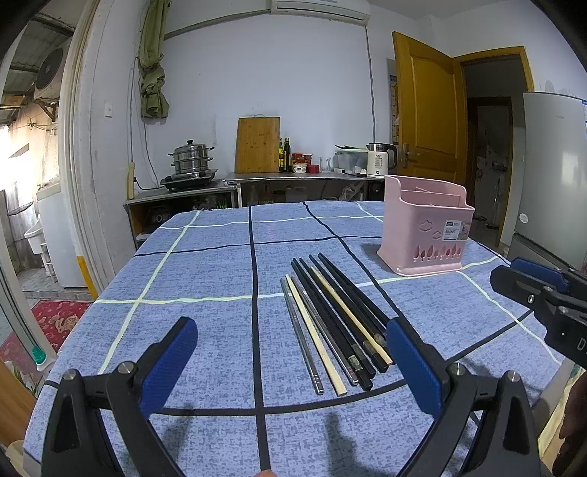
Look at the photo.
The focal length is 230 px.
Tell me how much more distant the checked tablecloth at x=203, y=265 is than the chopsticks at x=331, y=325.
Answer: approx. 12.4 cm
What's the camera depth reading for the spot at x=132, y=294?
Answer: approx. 26.6 cm
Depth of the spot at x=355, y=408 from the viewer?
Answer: approx. 13.7 cm
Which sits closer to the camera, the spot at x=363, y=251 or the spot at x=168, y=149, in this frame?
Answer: the spot at x=363, y=251
